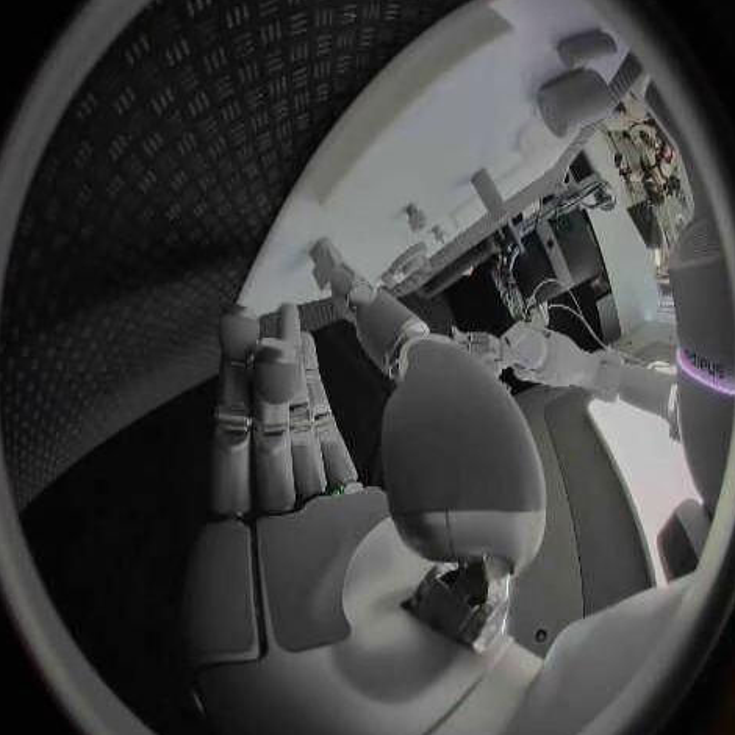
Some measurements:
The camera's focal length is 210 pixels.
**Tell me the distance from the camera to pixel x=294, y=182.
A. 0.083 meters
B. 0.041 meters
C. 0.010 meters
D. 0.020 meters**
A

**Report the point-to-point distance between pixel x=175, y=332 and pixel x=294, y=182.
A. 0.108 meters
B. 0.162 meters
C. 0.048 meters
D. 0.072 meters**
A

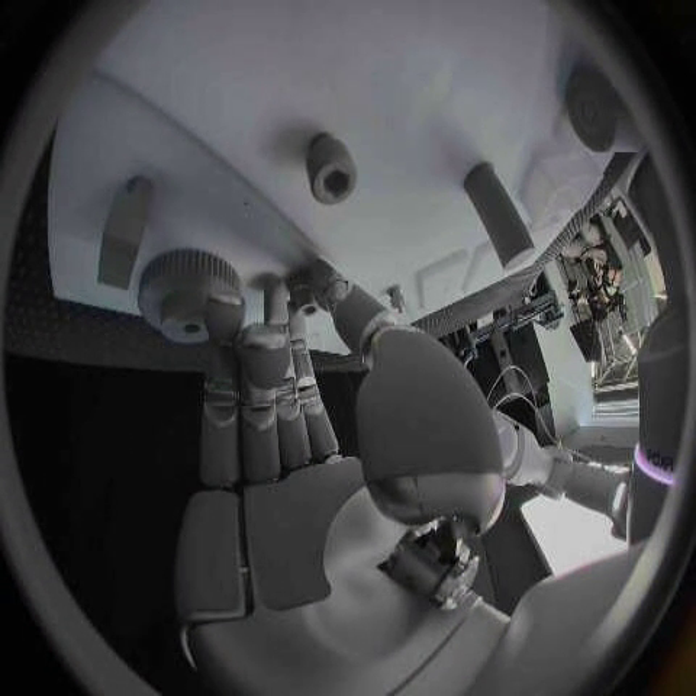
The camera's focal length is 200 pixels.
**Tell me the distance from the camera to pixel x=257, y=305.
A. 0.253 meters
B. 0.137 meters
C. 0.469 meters**
B

**Report the point-to-point distance between pixel x=445, y=277 and pixel x=442, y=183.
A. 0.040 meters
B. 0.124 meters
C. 0.070 meters
D. 0.023 meters**
B

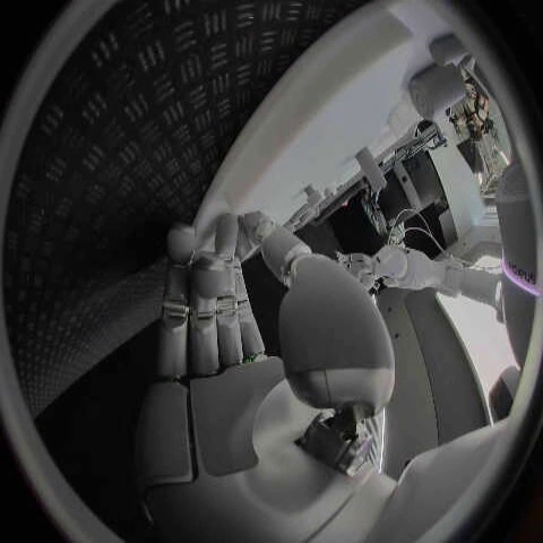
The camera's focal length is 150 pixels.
**Tell me the distance from the camera to pixel x=249, y=117.
A. 0.012 meters
B. 0.051 meters
C. 0.024 meters**
B

**Report the point-to-point distance between pixel x=187, y=143 and pixel x=233, y=190.
A. 0.046 meters
B. 0.029 meters
C. 0.119 meters
D. 0.074 meters**
B

